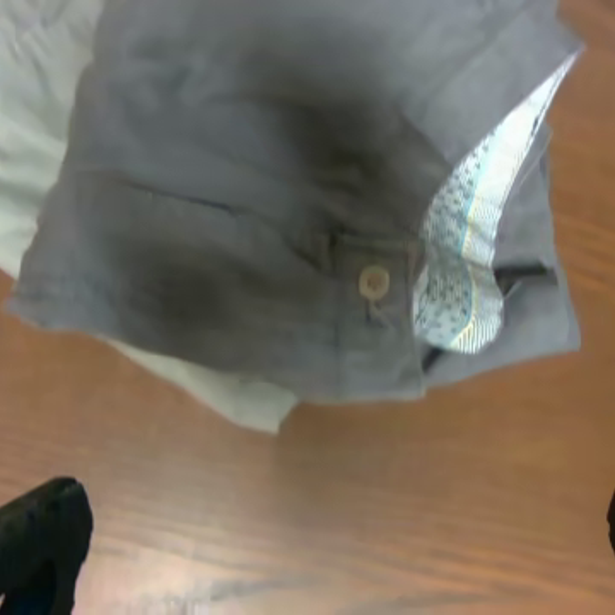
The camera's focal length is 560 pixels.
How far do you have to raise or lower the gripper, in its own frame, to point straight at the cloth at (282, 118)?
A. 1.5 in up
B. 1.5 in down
A. 1.5 in up

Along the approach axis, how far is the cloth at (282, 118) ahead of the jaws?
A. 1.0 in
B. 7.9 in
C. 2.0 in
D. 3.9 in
B. 7.9 in

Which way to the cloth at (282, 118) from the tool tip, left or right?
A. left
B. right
A. left

